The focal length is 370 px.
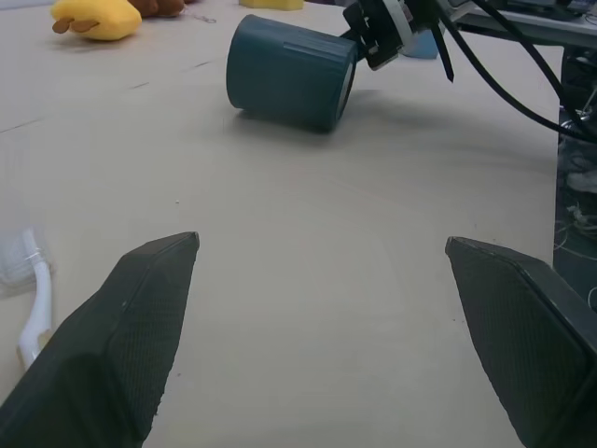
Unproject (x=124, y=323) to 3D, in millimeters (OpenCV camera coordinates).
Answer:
(-29, 16, 61)

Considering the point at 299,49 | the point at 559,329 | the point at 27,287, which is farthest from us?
the point at 299,49

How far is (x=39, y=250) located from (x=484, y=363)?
0.20 meters

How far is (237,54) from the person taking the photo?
259 millimetres

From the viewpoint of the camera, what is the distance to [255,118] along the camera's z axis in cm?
30.6

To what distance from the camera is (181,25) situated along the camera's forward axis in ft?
1.77

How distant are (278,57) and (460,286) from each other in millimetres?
217

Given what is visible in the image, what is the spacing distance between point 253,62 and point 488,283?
0.763 ft

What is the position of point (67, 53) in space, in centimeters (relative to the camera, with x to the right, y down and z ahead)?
(-26.5, -19.7, 41.6)

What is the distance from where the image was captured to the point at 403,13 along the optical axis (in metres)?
0.27

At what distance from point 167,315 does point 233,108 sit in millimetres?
270

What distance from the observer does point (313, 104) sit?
0.885 feet

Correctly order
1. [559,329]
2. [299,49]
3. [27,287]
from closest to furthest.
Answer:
[559,329], [27,287], [299,49]

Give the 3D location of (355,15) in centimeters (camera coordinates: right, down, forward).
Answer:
(4.4, -16.2, 28.2)

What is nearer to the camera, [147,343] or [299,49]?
[147,343]

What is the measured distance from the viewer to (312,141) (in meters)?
0.28

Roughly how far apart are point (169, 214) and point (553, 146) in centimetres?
30.9

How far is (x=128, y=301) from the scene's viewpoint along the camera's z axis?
6.3cm

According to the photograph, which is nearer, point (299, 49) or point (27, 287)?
point (27, 287)

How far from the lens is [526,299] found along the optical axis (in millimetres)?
68

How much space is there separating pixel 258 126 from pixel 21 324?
0.677 ft

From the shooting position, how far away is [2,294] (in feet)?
0.53

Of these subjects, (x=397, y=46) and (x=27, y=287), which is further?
(x=397, y=46)
